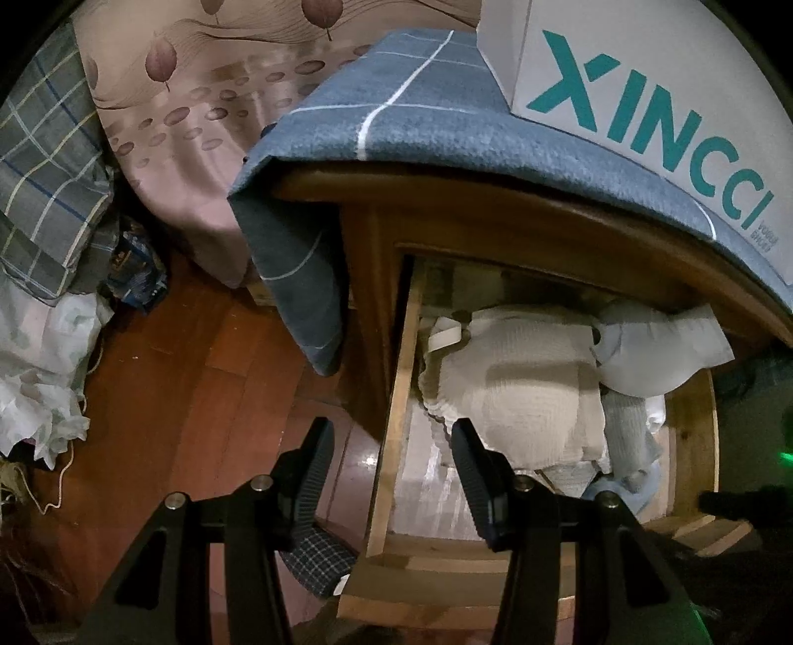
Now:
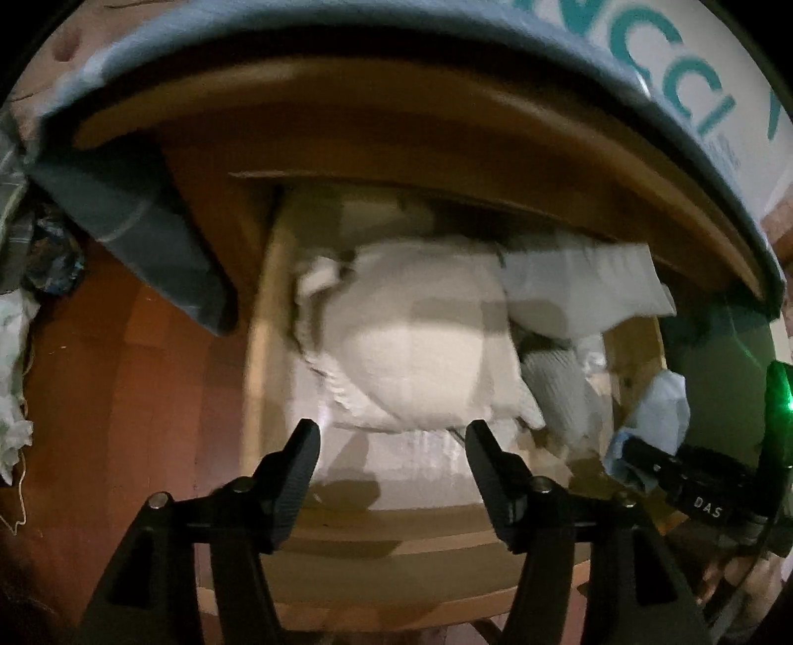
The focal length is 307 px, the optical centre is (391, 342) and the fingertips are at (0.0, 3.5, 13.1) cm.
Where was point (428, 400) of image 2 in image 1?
[532, 444]
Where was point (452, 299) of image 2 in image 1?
[555, 360]
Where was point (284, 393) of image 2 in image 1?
[404, 434]
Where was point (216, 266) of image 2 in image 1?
[344, 314]
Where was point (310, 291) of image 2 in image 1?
[437, 347]
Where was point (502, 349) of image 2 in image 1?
[593, 403]
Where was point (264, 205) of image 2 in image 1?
[398, 268]
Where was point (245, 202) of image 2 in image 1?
[394, 266]
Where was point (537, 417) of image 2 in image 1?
[607, 462]
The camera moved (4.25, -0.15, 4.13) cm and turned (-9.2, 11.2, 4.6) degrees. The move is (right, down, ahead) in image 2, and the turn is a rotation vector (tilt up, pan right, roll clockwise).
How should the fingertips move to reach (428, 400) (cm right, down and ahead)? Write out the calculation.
Match in image 1: (532, 444)
Lens distortion: too large to triangulate
Depth ≈ 16.9 cm
Right of the camera = (x − centre x) × depth / focal length = (428 − 391) × 16.9 / 307 = 2.0 cm
Down from the camera = (y − centre y) × depth / focal length = (400 − 342) × 16.9 / 307 = 3.2 cm
From the fingertips = (right, down, depth) − fingertips = (2.0, 3.2, 16.9) − (0.0, 3.5, 13.1) = (2.0, -0.3, 3.8) cm
Between the fingers? no
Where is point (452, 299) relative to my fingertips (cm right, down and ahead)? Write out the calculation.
Match in image 1: (555, 360)
Lens distortion: too large to triangulate
Depth ≈ 17.8 cm
Right of the camera = (x − centre x) × depth / focal length = (452 − 391) × 17.8 / 307 = 3.5 cm
Down from the camera = (y − centre y) × depth / focal length = (299 − 342) × 17.8 / 307 = -2.5 cm
From the fingertips = (right, down, depth) − fingertips = (3.5, -2.5, 17.8) − (0.0, 3.5, 13.1) = (3.5, -6.0, 4.7) cm
Between the fingers? no
